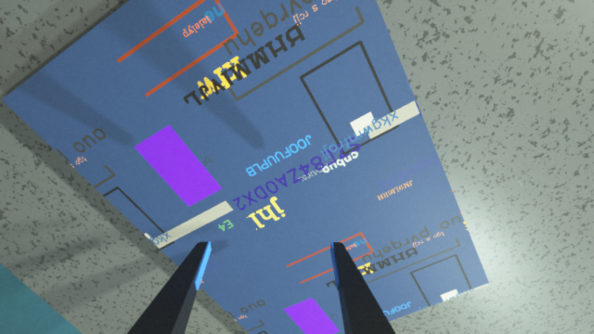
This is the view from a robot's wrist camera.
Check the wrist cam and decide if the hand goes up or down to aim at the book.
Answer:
Up
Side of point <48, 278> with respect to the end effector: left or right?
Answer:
Left
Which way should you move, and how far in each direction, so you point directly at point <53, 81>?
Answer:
Left by 9.9 centimeters / up by 6.9 centimeters
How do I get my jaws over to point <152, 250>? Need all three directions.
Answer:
Left by 8.3 centimeters / down by 4.5 centimeters / forward by 4.6 centimeters
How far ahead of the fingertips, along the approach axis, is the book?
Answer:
Approximately 3.5 centimeters
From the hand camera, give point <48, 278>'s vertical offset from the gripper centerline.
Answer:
Down by 6.9 centimeters
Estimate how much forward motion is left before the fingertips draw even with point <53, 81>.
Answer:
Approximately 3.5 centimeters
